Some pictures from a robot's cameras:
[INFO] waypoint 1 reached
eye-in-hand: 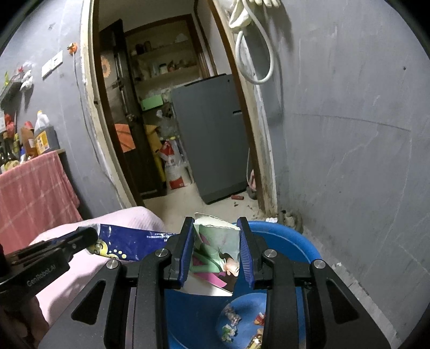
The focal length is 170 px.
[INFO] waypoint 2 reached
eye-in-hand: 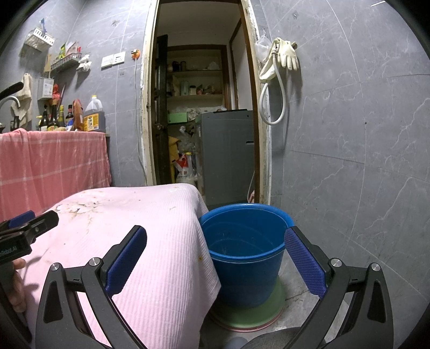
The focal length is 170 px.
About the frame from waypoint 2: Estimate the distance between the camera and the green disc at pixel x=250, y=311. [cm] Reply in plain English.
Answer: Relative to the camera, the green disc at pixel x=250, y=311 sits at a depth of 37.6 centimeters.
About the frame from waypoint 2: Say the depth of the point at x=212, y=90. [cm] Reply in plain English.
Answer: The distance from the camera to the point at x=212, y=90 is 204.4 centimeters.
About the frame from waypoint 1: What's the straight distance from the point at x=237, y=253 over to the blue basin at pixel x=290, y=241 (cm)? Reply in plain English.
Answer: The Euclidean distance from the point at x=237, y=253 to the blue basin at pixel x=290, y=241 measures 18.4 centimeters.
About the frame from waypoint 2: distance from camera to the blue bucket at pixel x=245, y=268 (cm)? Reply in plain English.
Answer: The camera depth at the blue bucket at pixel x=245, y=268 is 30.2 centimeters.
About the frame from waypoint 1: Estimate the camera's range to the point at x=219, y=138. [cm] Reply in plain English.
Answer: Looking through the camera, the point at x=219, y=138 is about 107.7 centimeters away.
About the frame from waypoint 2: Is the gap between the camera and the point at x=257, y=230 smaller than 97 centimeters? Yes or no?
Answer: yes
